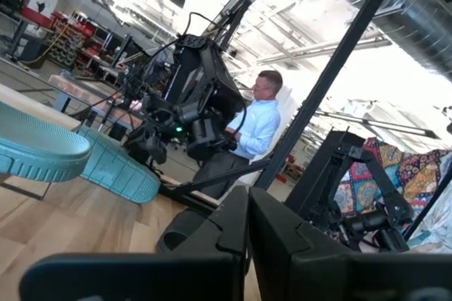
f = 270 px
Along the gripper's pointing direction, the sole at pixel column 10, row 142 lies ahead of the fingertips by nine centimetres.
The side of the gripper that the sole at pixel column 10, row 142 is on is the left.
